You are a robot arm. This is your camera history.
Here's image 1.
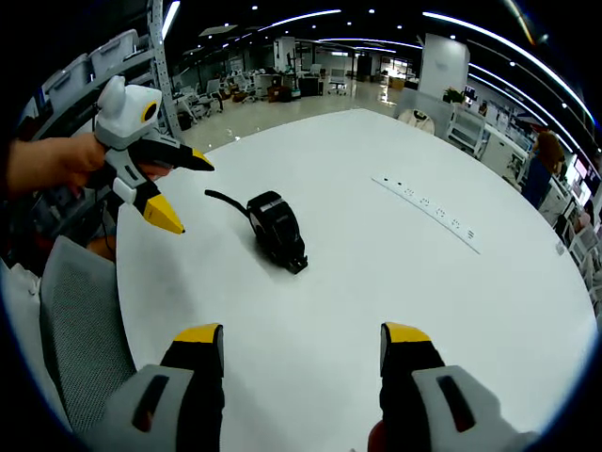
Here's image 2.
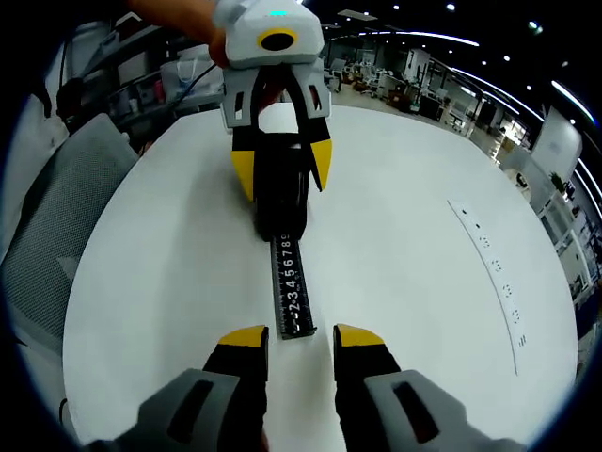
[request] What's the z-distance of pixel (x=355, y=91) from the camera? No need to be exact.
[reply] The depth is 4.0 metres.
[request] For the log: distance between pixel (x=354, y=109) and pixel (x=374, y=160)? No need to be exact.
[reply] I get 0.3 metres.
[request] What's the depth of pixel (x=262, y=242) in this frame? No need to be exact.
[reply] Pixel (x=262, y=242) sits about 0.2 metres away.
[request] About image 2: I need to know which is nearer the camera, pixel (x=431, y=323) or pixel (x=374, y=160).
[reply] Pretty sure it's pixel (x=431, y=323).
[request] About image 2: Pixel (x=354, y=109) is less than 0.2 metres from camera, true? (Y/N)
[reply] N
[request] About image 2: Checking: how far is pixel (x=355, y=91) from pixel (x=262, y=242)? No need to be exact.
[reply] I get 5.3 metres.
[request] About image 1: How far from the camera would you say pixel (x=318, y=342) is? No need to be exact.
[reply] Approximately 0.2 metres.
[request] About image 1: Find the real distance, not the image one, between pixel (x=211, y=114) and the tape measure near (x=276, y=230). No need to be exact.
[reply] That's roughly 4.9 metres.
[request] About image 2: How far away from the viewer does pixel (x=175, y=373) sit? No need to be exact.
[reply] It's 0.1 metres away.
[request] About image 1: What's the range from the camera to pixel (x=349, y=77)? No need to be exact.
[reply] Its depth is about 4.5 metres.
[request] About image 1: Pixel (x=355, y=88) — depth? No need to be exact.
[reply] 4.4 metres, roughly.
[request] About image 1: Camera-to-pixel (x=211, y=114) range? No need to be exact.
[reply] Somewhere near 3.7 metres.
